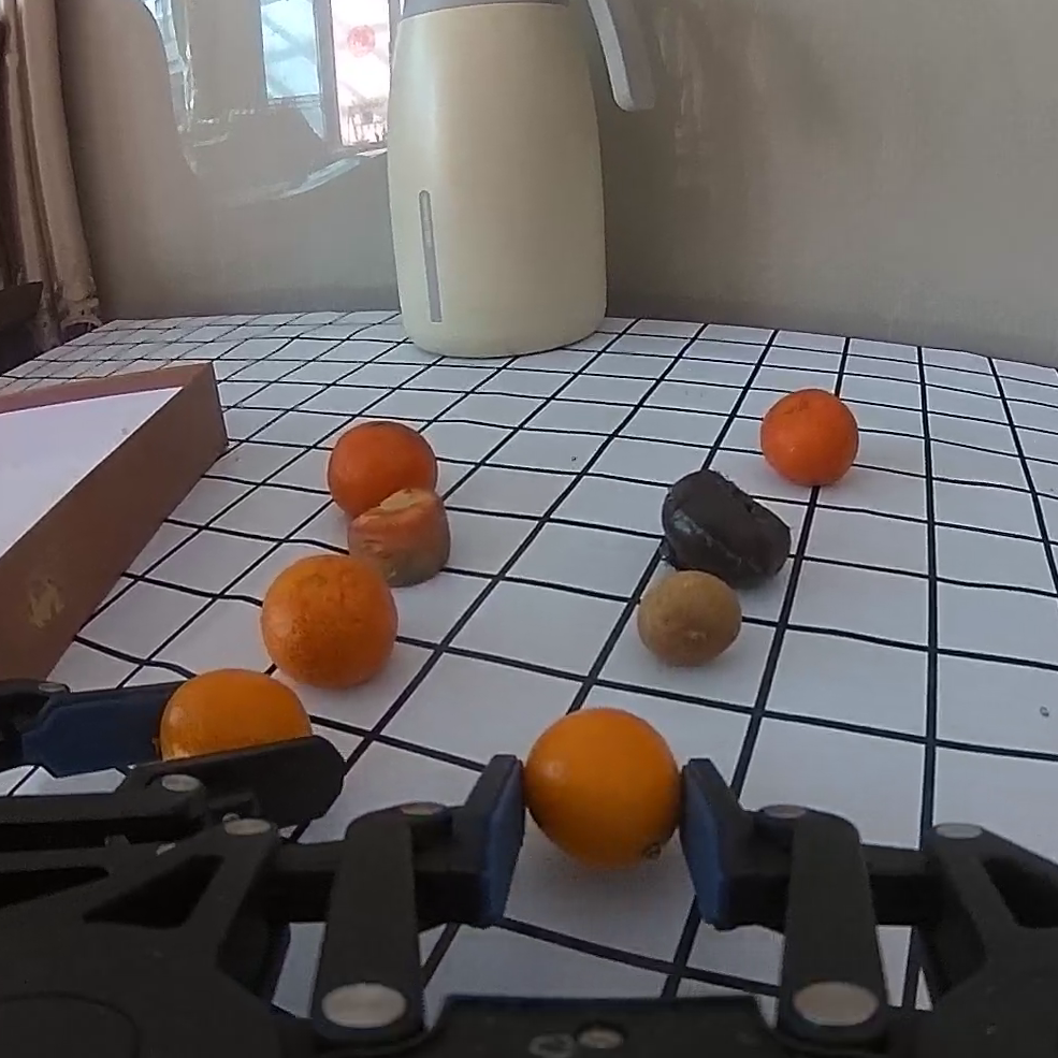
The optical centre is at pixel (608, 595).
Input: What are the camera-frame x, y, z coordinates of the cream thermos jug, in cm? The axes are x right, y down, z forward.
Output: (-6.0, -26.2, 38.8)
